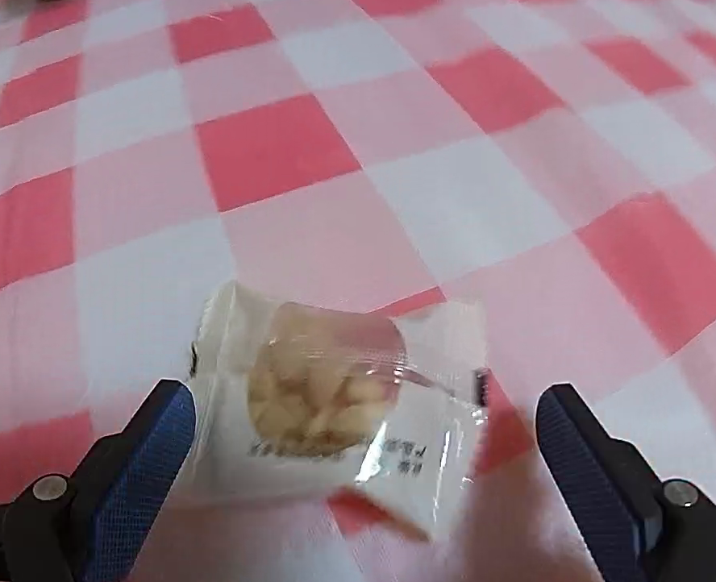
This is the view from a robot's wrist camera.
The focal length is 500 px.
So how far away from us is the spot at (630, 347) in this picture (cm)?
13.3 centimeters
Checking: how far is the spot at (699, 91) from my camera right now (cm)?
22.0 centimeters
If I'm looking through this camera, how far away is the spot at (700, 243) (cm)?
15.6 centimeters
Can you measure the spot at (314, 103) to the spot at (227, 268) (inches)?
3.5 inches
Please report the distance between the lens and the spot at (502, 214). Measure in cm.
16.2 centimeters
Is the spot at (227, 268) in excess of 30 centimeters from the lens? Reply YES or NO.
NO
